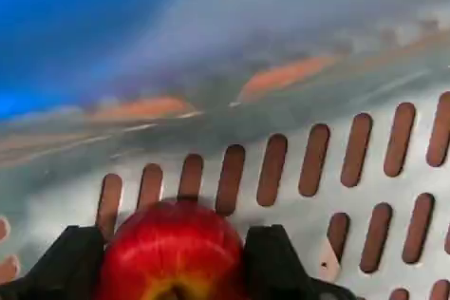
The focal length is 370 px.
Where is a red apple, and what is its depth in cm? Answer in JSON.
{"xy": [171, 281], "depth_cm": 12.7}
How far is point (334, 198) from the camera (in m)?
0.187
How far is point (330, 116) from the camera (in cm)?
18.3
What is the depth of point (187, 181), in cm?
18.9
